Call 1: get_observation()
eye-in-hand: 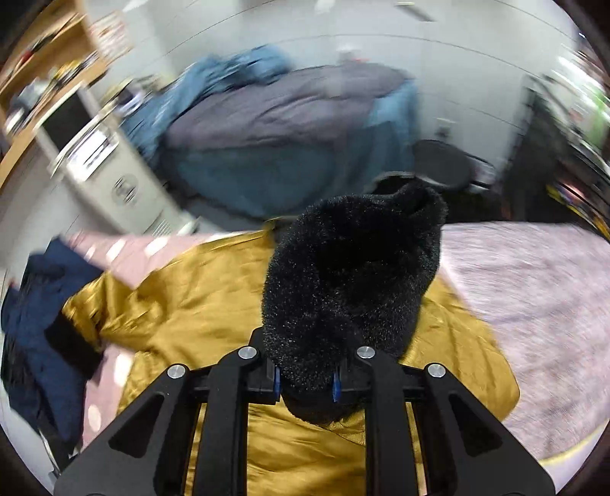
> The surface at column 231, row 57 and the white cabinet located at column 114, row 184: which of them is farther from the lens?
surface at column 231, row 57
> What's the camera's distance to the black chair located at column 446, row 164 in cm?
73.2
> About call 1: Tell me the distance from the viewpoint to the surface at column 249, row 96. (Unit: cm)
89.9
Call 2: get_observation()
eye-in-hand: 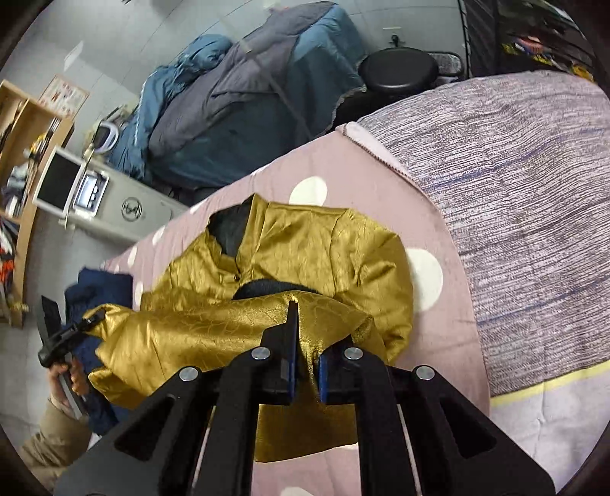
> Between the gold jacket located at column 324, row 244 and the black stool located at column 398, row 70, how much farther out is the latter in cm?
33.3
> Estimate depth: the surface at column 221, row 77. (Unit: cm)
59.0
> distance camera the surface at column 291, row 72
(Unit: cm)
50.3
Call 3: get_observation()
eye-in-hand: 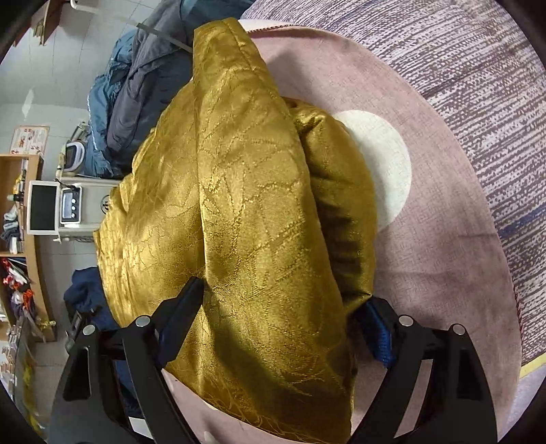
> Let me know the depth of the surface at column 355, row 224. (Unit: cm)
7.5
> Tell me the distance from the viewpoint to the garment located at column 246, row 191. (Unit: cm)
7.2
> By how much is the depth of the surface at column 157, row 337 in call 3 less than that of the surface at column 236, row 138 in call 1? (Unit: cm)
70.4
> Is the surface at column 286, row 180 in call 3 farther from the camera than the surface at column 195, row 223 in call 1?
no
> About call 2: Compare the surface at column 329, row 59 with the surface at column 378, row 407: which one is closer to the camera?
surface at column 378, row 407
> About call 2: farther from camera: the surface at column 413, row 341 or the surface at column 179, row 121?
surface at column 179, row 121
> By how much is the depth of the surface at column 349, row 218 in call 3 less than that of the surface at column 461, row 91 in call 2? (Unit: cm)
14.8
